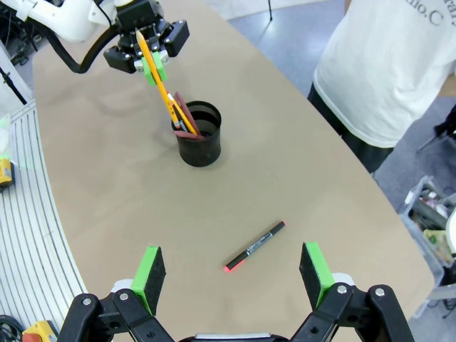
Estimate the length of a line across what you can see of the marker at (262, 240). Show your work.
Physical size: about 13.3 cm
Opposite edges: (225, 271), (284, 223)
Size in the image = sqrt((284 - 225)^2 + (271 - 223)^2) = 76 px
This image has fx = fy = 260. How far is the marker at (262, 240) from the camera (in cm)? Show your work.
Distance = focal length * physical size / size in the image = 260 * 13.3 / 76 = 45.5 cm
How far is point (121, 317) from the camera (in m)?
0.085
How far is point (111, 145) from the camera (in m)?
0.505
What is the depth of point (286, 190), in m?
0.479
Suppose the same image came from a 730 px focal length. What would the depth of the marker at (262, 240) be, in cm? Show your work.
Distance = focal length * physical size / size in the image = 730 * 13.3 / 76 = 127.8 cm
